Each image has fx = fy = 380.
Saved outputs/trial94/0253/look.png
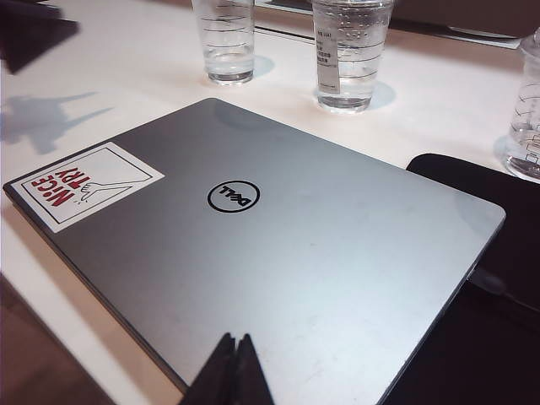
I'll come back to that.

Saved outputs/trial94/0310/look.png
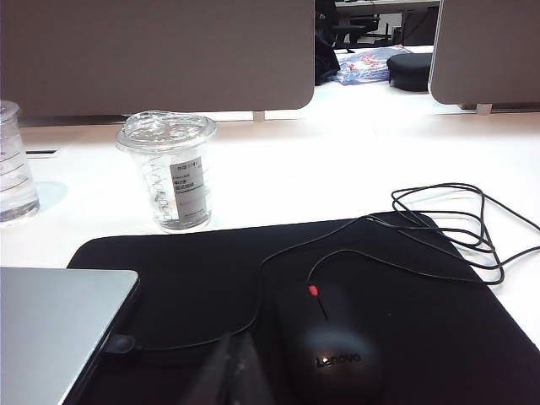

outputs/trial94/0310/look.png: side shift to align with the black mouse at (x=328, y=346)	right by 3.9 centimeters
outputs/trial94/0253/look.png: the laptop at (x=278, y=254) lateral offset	right by 0.9 centimeters
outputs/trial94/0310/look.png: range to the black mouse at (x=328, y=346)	23.0 centimeters
